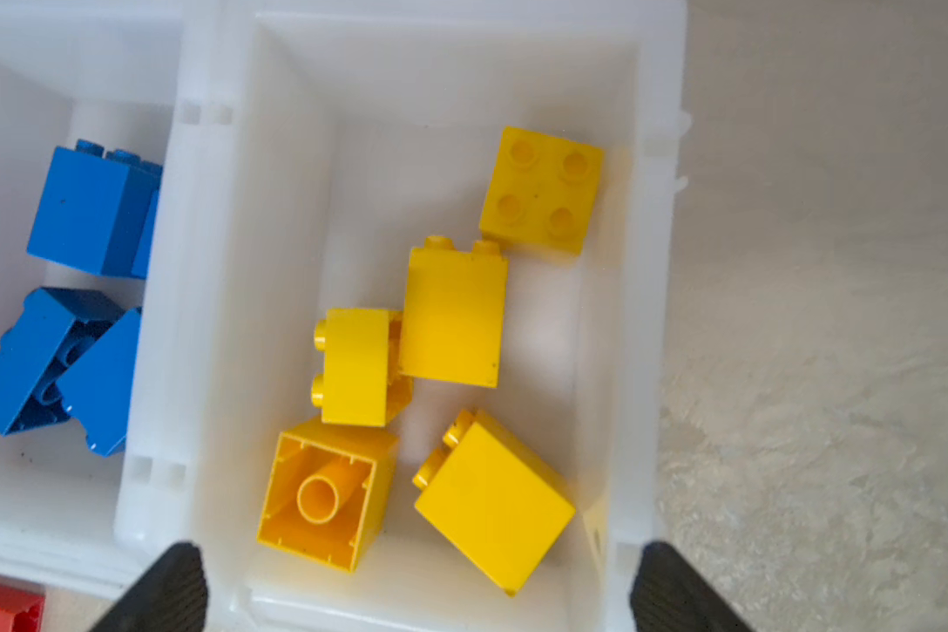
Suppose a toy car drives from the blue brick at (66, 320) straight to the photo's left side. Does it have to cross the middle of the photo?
no
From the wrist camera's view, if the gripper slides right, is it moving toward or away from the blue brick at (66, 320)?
away from
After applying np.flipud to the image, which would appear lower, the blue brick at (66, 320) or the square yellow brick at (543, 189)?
the square yellow brick
